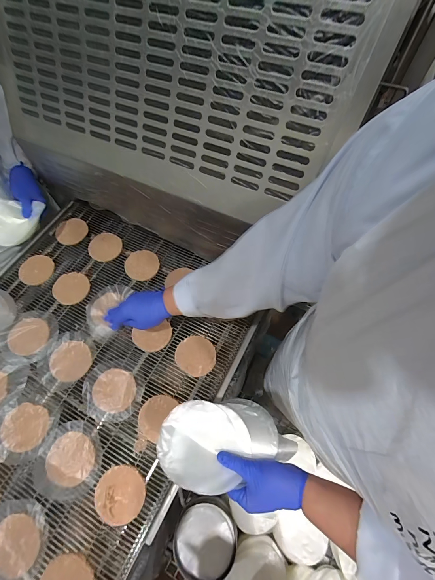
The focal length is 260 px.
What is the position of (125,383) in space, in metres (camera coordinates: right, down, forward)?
(-0.187, 0.192, 0.516)

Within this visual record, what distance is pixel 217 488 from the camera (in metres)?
0.364

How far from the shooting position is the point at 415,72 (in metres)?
0.309

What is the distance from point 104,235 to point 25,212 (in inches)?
8.28

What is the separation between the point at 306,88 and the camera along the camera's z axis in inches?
13.78

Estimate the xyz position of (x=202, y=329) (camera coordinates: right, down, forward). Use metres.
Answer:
(-0.034, 0.090, 0.574)

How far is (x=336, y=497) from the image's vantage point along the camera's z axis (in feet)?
1.060

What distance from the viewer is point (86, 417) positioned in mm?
492

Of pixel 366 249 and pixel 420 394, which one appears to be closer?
pixel 420 394

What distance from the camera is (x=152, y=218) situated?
59.4cm

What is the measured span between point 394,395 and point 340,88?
36.3 centimetres

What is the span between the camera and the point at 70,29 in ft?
1.454

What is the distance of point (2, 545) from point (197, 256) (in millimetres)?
635

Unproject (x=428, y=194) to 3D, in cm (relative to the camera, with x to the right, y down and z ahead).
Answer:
(13.2, -5.9, 16.8)

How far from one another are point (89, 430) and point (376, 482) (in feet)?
1.579

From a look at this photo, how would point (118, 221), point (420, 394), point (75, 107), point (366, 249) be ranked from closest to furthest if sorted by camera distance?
point (420, 394) < point (366, 249) < point (75, 107) < point (118, 221)

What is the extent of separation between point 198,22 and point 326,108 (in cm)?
21.0

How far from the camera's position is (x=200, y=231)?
543mm

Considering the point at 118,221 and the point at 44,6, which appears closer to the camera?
the point at 44,6

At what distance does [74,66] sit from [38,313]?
495 mm

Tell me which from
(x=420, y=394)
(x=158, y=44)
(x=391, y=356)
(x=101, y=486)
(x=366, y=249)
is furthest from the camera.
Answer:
(x=101, y=486)

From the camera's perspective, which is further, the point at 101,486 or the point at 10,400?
the point at 10,400

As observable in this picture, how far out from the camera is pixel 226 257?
43.0cm
